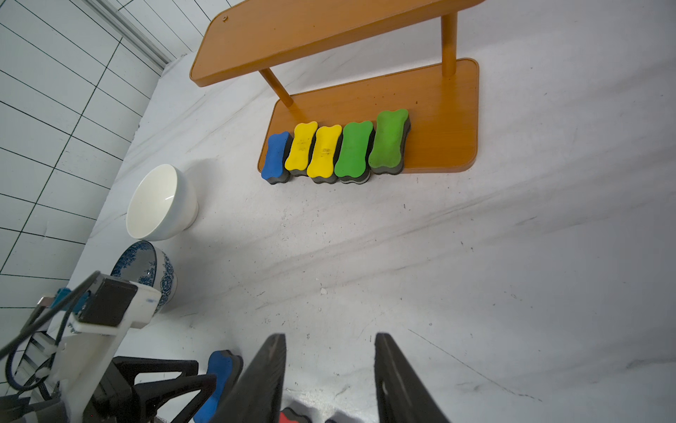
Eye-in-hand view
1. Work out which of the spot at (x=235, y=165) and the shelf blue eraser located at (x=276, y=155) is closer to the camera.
The shelf blue eraser located at (x=276, y=155).
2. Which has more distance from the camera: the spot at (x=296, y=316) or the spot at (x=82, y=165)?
The spot at (x=82, y=165).
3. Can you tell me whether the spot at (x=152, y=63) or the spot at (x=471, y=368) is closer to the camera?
The spot at (x=471, y=368).
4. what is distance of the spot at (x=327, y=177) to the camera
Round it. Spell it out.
Eleven inches.
